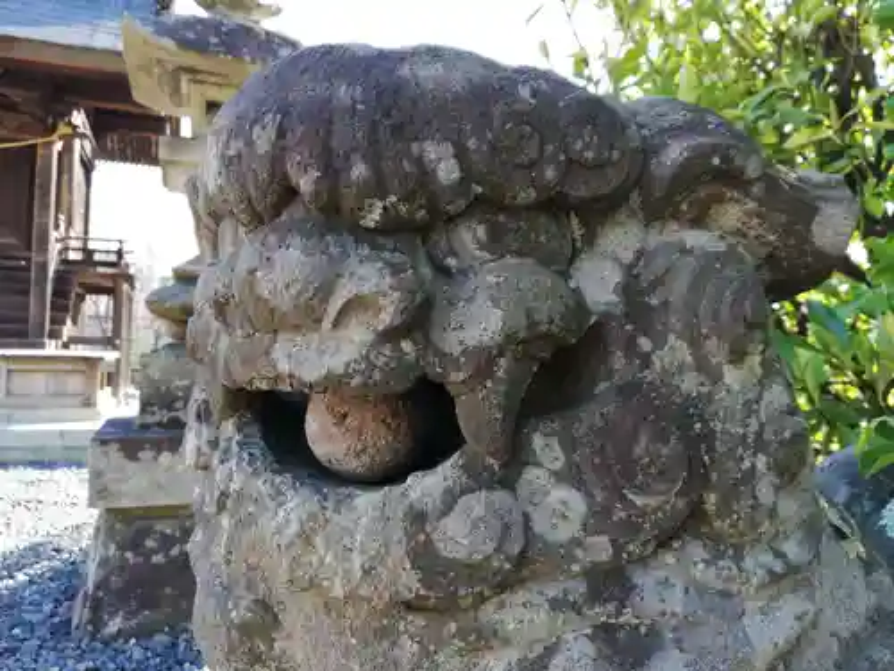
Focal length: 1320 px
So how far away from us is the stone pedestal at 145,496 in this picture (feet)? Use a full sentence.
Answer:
The photo places the stone pedestal at 145,496 at a depth of 13.1 ft.
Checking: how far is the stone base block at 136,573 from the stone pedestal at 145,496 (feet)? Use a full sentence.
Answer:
Measured point to point, the stone base block at 136,573 and the stone pedestal at 145,496 are 0.8 ft apart.
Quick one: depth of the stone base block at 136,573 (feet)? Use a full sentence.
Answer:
The photo places the stone base block at 136,573 at a depth of 13.2 ft.
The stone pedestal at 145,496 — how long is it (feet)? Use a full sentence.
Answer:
End to end, the stone pedestal at 145,496 spans about 3.7 ft.
